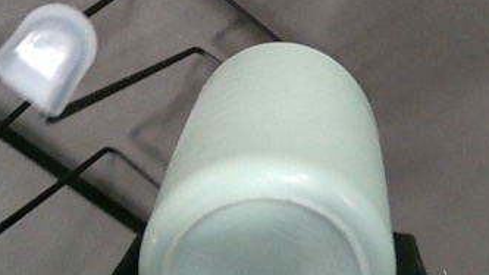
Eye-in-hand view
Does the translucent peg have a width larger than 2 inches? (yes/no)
no
